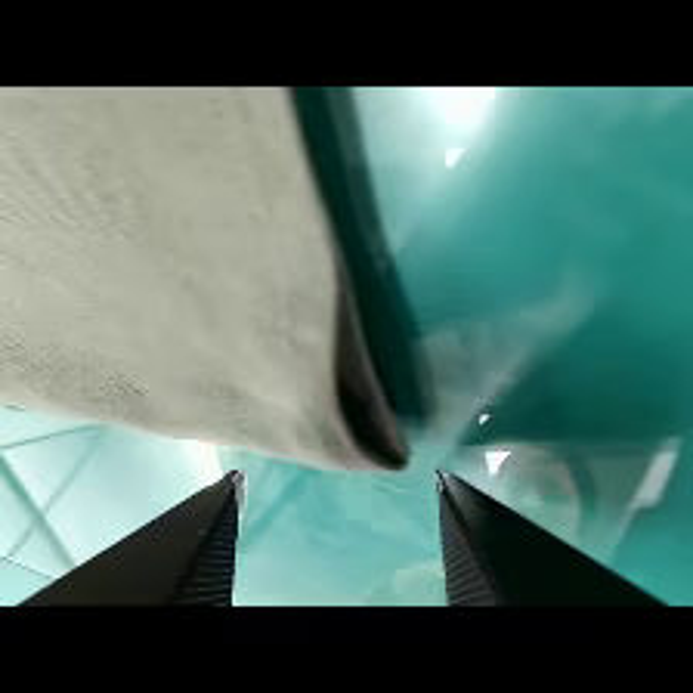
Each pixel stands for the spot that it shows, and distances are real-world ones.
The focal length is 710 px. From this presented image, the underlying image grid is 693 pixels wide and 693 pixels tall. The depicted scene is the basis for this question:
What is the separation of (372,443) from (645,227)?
0.088m

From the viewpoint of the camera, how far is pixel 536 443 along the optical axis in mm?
180

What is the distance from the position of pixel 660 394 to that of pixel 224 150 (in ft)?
0.354

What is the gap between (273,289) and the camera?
17.0cm

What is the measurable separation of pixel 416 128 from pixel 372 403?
0.072 m

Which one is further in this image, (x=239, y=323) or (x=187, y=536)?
(x=239, y=323)

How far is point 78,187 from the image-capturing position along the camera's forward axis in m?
0.177

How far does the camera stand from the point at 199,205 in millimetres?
163

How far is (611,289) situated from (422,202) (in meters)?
0.042

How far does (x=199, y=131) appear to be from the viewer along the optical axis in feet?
0.492

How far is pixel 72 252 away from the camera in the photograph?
0.640 ft

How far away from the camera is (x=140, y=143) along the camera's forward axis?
0.159 m

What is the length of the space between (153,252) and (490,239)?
84mm

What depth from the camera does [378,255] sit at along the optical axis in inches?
6.46

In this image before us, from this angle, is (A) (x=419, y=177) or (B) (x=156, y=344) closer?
(A) (x=419, y=177)

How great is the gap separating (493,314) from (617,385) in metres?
0.031

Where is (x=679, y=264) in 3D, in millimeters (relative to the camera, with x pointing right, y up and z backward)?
(72, 23, -135)

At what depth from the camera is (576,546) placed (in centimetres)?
19.8

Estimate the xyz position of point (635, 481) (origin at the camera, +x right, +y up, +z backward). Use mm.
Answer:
(82, -24, -174)

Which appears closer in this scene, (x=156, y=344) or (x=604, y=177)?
(x=604, y=177)

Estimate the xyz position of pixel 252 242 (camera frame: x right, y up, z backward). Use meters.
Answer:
(-0.011, 0.033, -0.164)
